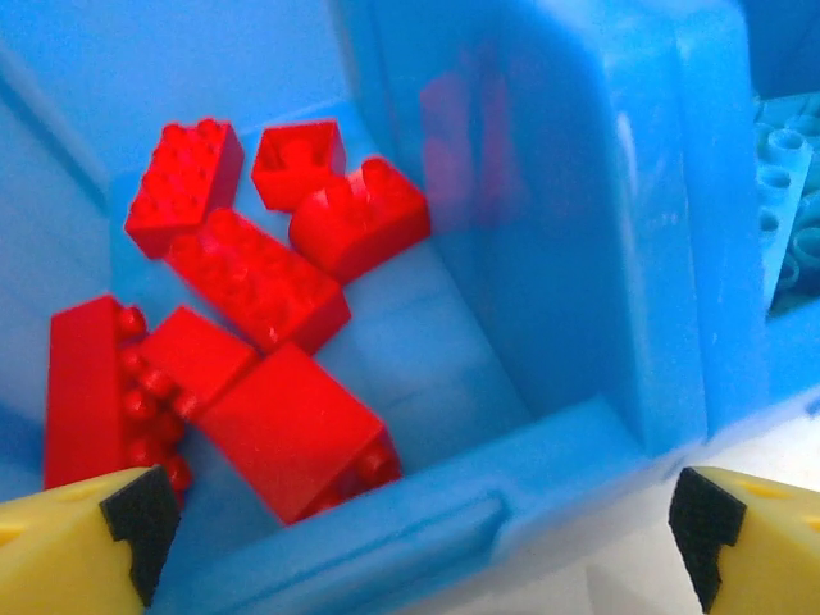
> How wide should I open the fingers to get around the red lego seen at (192,176)?
It measures about 3.4 cm.
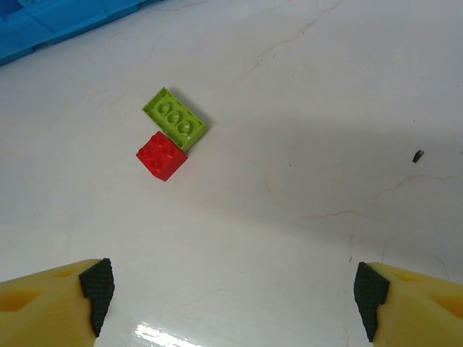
> How wide should I open the fingers to get around the green brick seen at (179,123)?
It measures about 3.2 cm.
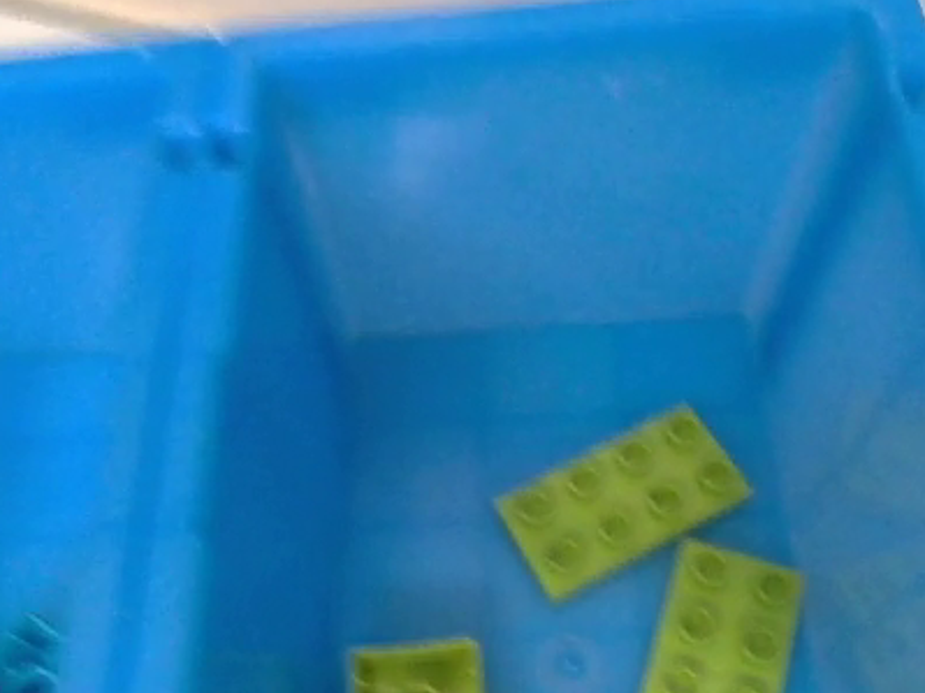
> How wide should I open the fingers to get around the yellow-green lego seen at (654,480)?
It measures about 3.3 cm.
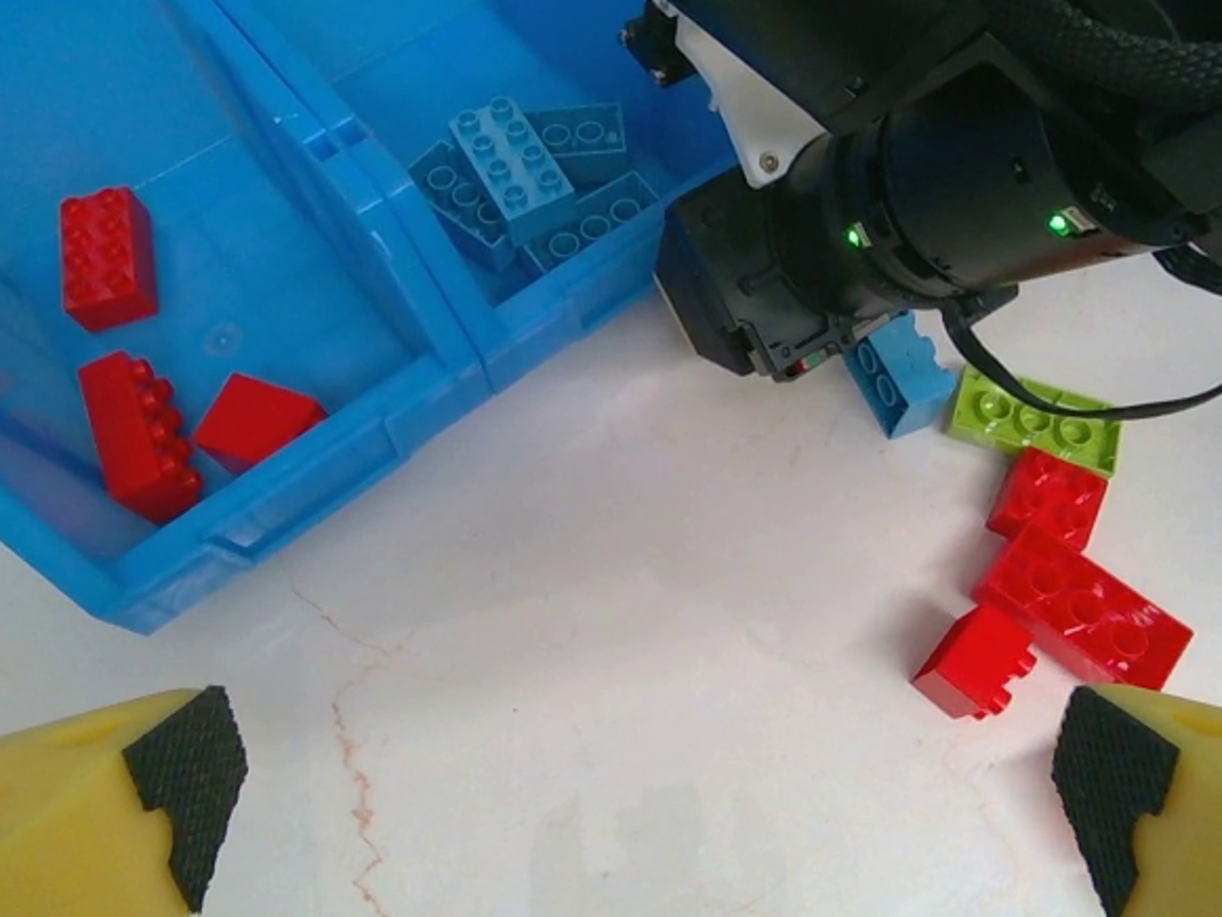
> How wide should I open the fingers to get around the blue brick seen at (516,171)?
It measures about 3.1 cm.
